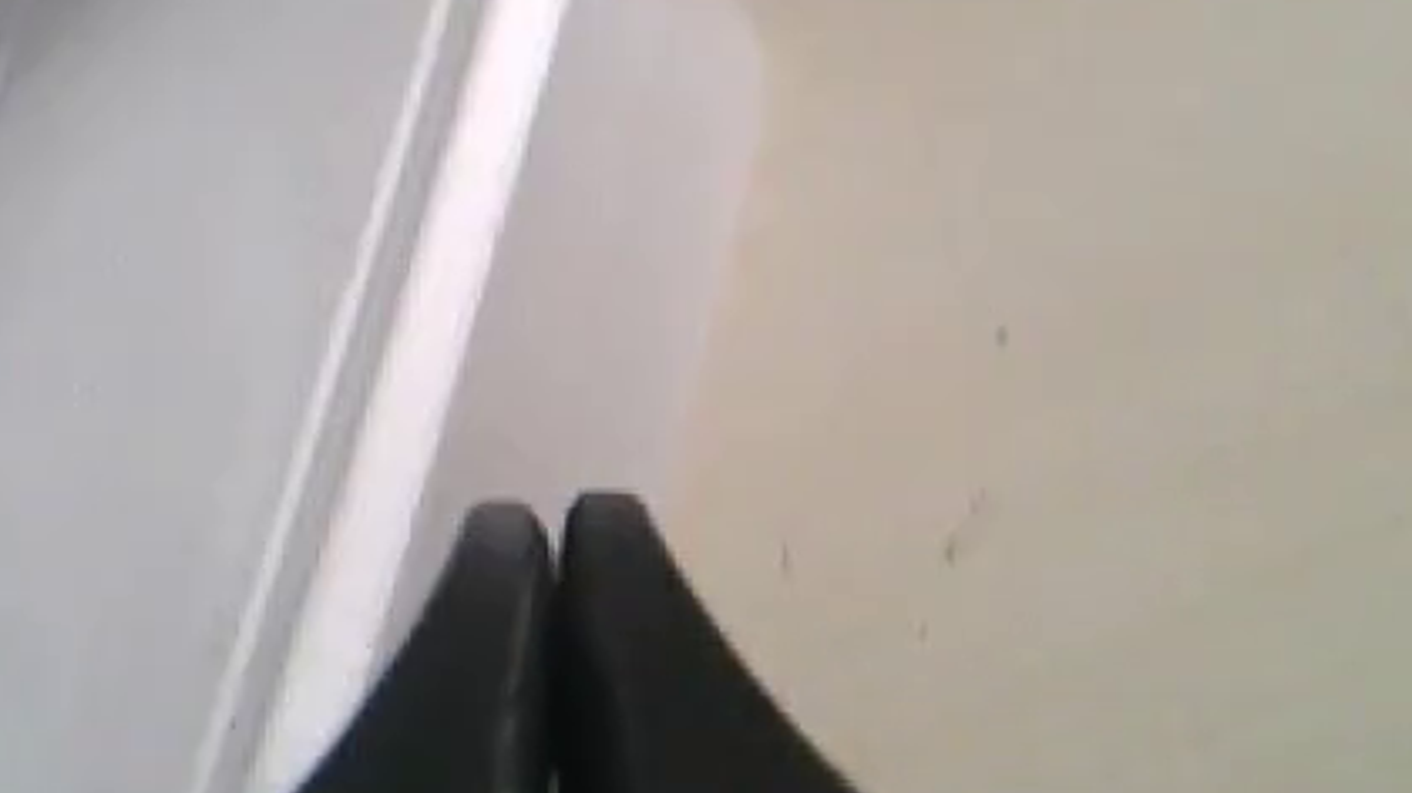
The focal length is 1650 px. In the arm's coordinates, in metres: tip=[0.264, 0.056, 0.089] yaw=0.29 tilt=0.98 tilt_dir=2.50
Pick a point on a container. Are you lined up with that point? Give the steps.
Container: pixel (122, 411)
Spot straight below the gripper: (1107, 705)
Gap right in the picture ≈ -0.106 m
Gap up in the picture ≈ 0.038 m
Picture right, in the arm's axes = (cos(yaw), sin(yaw)) = (cos(0.29), sin(0.29)) = (0.958, 0.286)
Picture up, in the arm's axes = (-sin(yaw), cos(yaw)) = (-0.286, 0.958)
Move = gap right * picture right + gap up * picture up = -0.106 * (0.958, 0.286) + 0.038 * (-0.286, 0.958) = (-0.112, 0.006) m
Goal = tip + move = (0.264, 0.056) + (-0.112, 0.006) = (0.152, 0.062) m
Length of the move = sqrt((-0.112)^2 + 0.006^2) = 0.112 m
Lined up (within 0.02 m)? 0.112 >= 0.02, so no
